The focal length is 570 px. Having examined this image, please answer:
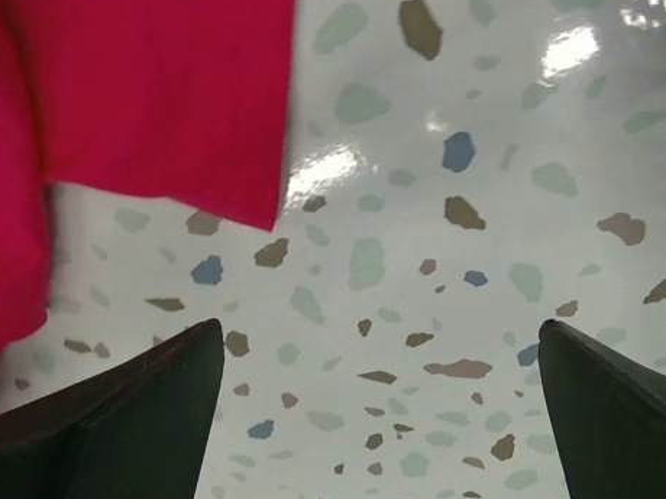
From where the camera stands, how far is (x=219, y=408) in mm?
305

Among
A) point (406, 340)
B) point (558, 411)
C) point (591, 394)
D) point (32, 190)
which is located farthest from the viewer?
point (406, 340)

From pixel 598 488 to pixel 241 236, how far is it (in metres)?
0.175

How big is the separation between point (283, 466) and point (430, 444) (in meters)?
0.087

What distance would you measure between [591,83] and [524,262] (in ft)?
0.245

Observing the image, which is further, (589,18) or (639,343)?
(639,343)

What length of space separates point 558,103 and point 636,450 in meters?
0.138

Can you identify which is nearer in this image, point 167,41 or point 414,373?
point 167,41

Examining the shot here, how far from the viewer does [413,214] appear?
0.741ft

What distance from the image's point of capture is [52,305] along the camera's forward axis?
0.285 m

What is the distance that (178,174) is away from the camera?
0.229 metres

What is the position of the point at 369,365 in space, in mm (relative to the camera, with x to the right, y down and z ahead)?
(18, 56, 271)

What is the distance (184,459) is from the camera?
0.122 metres

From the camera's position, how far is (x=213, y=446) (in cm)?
32.3

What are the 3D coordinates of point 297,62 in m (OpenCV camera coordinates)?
(-0.012, -0.065, 0.203)

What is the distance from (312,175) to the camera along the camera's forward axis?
0.225 m

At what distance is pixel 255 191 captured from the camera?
22.8cm

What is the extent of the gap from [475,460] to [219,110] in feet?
0.712

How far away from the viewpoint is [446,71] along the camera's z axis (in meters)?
0.195

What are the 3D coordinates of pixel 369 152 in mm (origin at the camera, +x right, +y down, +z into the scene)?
(14, -36, 215)

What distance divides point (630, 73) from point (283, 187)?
0.434ft

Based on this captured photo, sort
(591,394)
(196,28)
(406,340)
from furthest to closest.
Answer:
(406,340), (196,28), (591,394)
